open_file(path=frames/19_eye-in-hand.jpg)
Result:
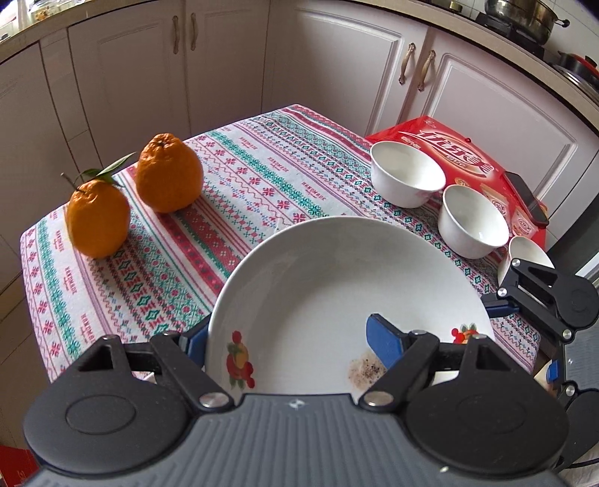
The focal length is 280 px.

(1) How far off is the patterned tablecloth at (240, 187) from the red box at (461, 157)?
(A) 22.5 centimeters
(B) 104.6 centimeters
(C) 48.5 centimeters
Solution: (C)
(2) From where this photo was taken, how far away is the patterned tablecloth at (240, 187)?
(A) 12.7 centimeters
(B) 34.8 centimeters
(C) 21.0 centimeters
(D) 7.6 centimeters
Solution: (B)
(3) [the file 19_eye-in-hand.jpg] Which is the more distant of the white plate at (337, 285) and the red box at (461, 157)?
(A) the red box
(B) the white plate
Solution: (A)
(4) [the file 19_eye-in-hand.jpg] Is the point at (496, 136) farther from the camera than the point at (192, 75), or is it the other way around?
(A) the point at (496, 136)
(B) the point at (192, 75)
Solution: (B)
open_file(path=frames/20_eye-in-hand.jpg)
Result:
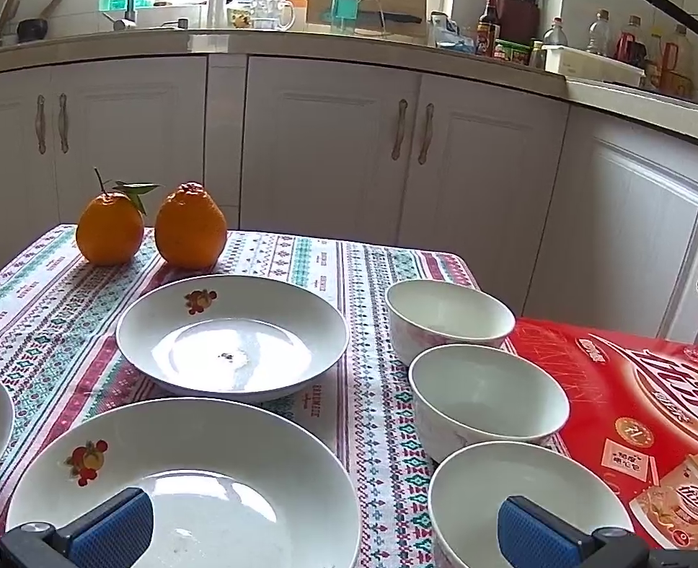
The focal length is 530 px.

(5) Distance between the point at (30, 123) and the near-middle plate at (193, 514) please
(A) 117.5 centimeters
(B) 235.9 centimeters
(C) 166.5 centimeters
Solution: (A)
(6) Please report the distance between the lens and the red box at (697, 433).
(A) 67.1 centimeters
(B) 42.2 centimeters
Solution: (B)
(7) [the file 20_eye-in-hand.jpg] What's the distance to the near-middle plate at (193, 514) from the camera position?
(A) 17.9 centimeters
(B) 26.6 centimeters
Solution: (B)
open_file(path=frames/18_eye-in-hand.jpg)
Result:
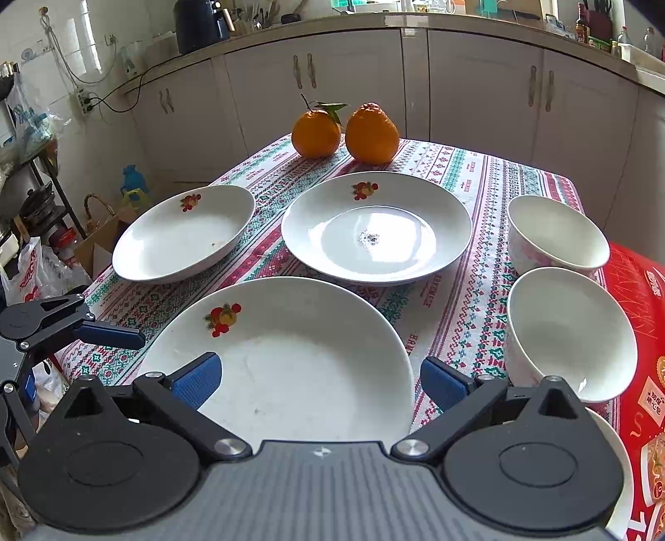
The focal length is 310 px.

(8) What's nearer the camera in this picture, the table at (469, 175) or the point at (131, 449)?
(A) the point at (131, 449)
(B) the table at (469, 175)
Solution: (A)
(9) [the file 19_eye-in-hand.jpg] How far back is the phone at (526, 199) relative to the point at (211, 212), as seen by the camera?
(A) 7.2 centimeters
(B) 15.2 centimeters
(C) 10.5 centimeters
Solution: (B)
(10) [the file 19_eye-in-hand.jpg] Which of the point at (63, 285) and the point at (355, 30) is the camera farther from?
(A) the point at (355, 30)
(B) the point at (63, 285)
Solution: (A)
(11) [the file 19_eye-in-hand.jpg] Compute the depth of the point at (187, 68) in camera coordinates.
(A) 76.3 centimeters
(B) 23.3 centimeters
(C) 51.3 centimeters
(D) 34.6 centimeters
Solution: (A)
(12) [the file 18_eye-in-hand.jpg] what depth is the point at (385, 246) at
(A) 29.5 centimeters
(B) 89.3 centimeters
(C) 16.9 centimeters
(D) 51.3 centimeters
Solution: (A)
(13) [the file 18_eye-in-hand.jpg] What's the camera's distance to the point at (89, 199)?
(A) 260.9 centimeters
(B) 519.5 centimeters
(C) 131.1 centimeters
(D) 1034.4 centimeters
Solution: (C)
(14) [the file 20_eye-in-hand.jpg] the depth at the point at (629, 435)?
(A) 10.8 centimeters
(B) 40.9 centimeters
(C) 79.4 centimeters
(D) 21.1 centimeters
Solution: (B)
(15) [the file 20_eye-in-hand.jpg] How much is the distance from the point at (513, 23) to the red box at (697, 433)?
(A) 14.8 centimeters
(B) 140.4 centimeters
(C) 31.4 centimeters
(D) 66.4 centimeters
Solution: (B)
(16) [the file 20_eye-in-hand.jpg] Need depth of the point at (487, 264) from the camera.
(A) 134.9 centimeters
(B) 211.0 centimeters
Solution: (A)
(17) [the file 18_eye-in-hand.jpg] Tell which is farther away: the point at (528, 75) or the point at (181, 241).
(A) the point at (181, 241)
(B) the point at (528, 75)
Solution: (B)
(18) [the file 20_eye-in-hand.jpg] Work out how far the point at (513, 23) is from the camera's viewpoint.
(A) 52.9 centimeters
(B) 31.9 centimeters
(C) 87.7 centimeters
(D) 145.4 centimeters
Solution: (D)
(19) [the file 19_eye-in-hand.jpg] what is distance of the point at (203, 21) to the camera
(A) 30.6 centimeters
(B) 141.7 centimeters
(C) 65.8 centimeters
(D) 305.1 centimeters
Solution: (C)
